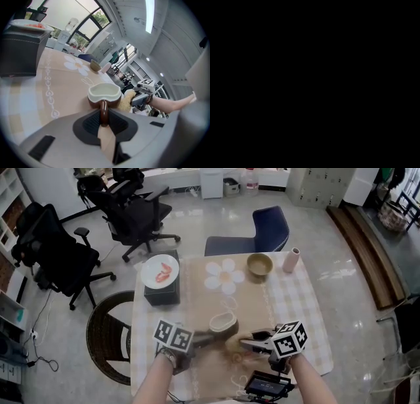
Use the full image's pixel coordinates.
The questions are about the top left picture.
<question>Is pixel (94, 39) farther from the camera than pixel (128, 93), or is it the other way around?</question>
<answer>Pixel (94, 39).</answer>
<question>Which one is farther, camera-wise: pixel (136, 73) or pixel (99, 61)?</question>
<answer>Pixel (136, 73).</answer>
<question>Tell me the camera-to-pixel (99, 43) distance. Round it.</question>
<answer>1.8 m.</answer>
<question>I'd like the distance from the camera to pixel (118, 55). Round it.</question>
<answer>3.5 m.</answer>
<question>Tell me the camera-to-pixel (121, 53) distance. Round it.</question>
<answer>3.6 m.</answer>
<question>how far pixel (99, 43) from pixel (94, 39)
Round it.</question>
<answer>0.5 m.</answer>
